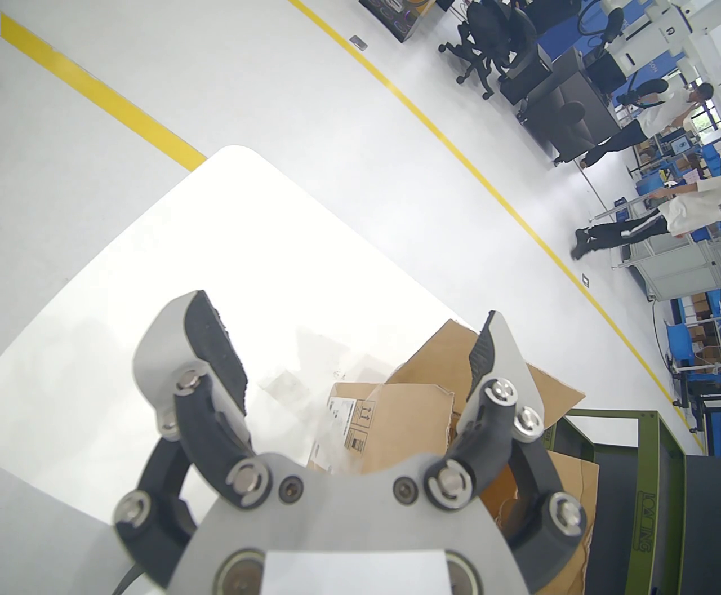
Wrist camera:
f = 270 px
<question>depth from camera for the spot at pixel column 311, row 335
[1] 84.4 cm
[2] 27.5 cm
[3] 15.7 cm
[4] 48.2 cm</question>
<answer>[4]</answer>
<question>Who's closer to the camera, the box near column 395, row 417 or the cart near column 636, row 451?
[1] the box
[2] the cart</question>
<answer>[1]</answer>
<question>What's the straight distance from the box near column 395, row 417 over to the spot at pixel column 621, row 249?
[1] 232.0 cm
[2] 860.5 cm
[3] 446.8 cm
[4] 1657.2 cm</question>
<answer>[3]</answer>
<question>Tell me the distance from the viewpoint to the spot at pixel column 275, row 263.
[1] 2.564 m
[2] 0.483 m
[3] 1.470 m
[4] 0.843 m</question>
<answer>[2]</answer>
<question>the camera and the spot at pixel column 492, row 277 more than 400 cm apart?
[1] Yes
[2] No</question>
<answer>[2]</answer>
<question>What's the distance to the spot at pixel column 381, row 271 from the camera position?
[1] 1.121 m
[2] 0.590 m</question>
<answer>[2]</answer>
